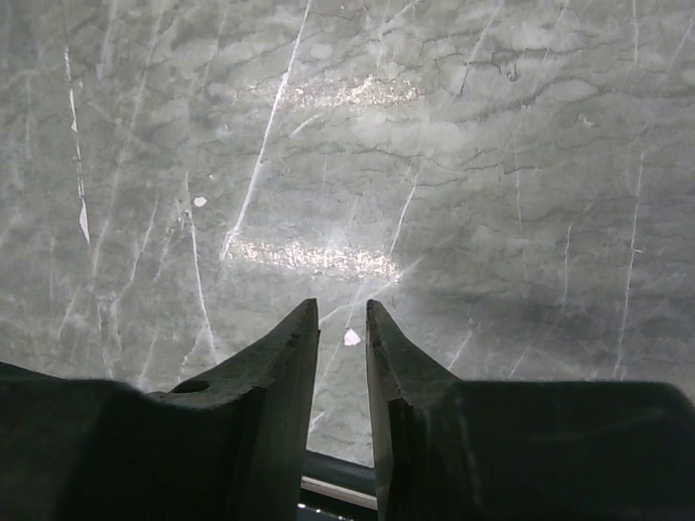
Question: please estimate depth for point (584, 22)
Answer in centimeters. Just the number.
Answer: 15.3

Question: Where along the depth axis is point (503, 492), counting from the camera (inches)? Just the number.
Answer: 1.1

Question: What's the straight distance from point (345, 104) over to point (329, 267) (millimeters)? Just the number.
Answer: 75

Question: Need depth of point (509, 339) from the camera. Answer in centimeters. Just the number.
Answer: 18.7

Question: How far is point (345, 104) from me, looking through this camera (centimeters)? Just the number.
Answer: 18.8

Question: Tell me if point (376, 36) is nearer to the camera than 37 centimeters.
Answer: yes

